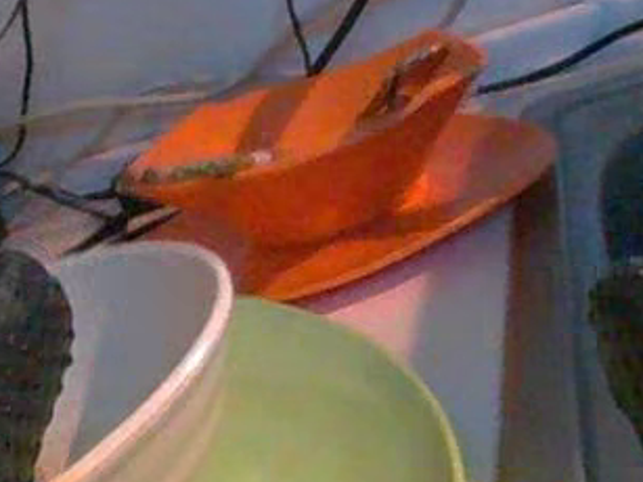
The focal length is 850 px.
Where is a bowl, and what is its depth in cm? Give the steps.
Location: (296, 160)
Endpoints: (165, 205), (458, 108)
Span in pixels = sqrt((458 - 165)**2 + (205 - 108)**2) = 309 px
Real span ~ 13.4 cm
Depth = focal length * real span / span in pixels = 850 * 13.4 / 309 = 36.9 cm
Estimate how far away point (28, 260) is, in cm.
9.5
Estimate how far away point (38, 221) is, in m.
0.658
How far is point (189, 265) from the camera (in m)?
0.222
